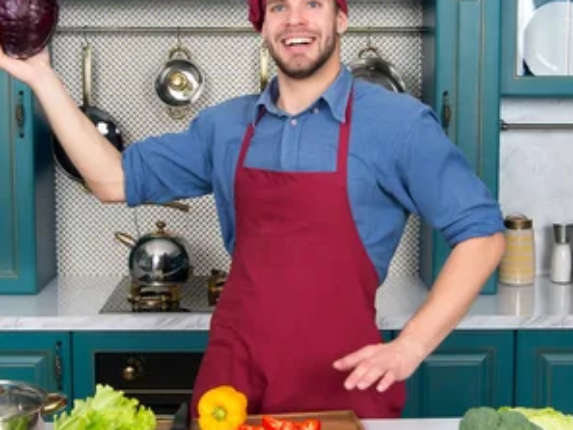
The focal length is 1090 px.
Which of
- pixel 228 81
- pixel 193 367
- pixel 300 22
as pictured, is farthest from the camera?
pixel 228 81

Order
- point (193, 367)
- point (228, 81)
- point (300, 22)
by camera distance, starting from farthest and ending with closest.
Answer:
point (228, 81), point (193, 367), point (300, 22)

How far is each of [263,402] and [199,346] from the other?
0.96 m

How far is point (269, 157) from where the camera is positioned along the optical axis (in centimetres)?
246

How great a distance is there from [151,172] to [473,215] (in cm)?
77

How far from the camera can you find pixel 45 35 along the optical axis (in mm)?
2122

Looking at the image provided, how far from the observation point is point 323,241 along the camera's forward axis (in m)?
2.42

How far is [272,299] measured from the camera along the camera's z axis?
242 cm

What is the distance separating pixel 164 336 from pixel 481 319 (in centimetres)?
97

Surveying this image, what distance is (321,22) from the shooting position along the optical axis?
7.57 feet

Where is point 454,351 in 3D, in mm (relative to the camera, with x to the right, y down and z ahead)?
(518, 422, 3374)

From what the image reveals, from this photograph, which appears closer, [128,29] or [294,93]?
[294,93]

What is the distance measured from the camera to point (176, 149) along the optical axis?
8.39ft

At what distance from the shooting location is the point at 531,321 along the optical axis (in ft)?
11.0

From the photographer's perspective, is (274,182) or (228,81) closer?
(274,182)

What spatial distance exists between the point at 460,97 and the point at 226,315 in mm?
1385

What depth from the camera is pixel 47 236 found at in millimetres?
3774

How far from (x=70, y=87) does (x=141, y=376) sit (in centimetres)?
116

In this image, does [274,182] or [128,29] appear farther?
[128,29]

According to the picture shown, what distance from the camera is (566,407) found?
3.43 m

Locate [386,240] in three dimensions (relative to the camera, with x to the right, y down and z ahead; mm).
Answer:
(229, 57, 2485)

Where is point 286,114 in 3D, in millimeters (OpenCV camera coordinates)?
(0, -226, 2449)

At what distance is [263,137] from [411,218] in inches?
62.9
